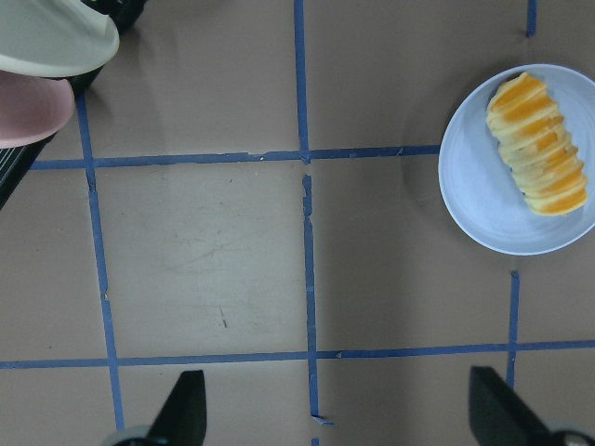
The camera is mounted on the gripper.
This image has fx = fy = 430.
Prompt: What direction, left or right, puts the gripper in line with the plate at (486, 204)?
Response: Right.

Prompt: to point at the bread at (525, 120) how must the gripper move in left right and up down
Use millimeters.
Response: Right: 209 millimetres, up: 130 millimetres.

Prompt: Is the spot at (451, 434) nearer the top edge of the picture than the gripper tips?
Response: No.

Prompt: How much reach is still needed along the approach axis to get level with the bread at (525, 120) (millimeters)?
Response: 286 millimetres.

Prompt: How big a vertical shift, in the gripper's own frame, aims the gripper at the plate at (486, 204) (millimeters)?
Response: Up: 43 millimetres.

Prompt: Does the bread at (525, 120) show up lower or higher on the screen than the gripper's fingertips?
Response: Higher.

